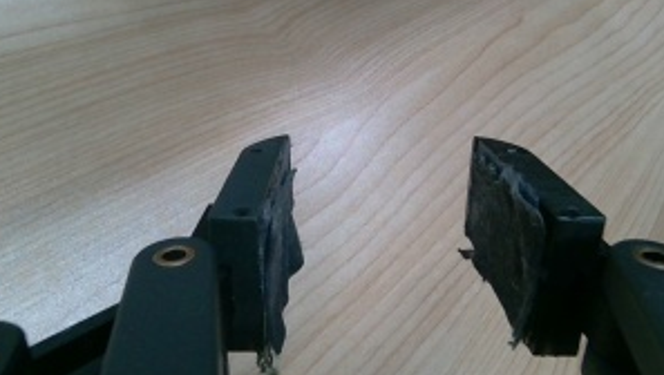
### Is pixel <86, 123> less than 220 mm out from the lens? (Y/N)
Y.

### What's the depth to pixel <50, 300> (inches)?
From where the picture was taken, pixel <50, 300> is about 5.0 in away.

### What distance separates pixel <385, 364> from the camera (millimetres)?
Looking through the camera, pixel <385, 364> is about 151 mm away.

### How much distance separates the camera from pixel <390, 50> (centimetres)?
The camera sees pixel <390, 50> at a depth of 21.4 cm.

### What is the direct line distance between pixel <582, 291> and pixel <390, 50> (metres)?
In the real scene, pixel <582, 291> and pixel <390, 50> are separated by 0.158 m, point to point.

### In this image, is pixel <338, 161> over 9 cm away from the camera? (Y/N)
Y.

